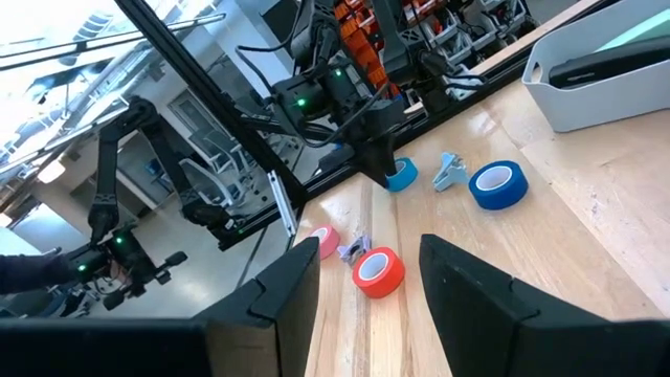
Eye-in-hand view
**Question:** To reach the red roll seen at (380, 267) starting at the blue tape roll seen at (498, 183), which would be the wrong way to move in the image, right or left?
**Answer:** Right

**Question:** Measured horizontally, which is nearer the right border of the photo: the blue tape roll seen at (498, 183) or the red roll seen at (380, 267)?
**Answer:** The blue tape roll

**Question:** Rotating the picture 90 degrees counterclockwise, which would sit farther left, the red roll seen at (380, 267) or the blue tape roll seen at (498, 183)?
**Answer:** The blue tape roll

